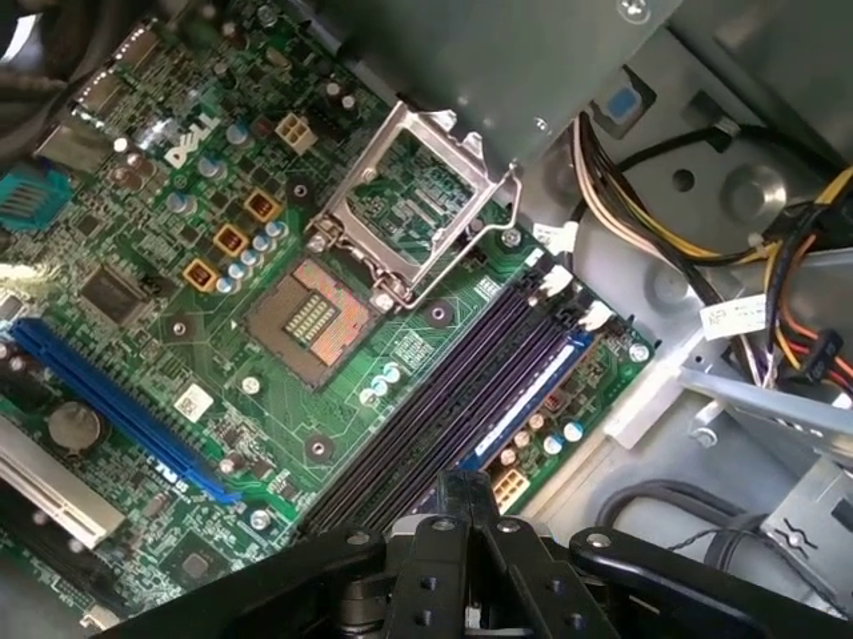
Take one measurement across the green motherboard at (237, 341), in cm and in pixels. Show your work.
Actual span ~ 15.5 cm
Endpoints: (73, 199), (360, 447)
Apparent span = sqrt((360 - 73)**2 + (447 - 199)**2) = 379 px
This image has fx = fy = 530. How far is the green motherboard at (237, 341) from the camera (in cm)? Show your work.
Distance = focal length * actual span / apparent span = 530 * 15.5 / 379 = 21.7 cm
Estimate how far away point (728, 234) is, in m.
0.230
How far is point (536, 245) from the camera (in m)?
0.218
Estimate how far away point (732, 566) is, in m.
0.238
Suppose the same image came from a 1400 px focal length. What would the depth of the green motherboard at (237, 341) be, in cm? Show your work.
Distance = focal length * actual span / apparent span = 1400 * 15.5 / 379 = 57.3 cm
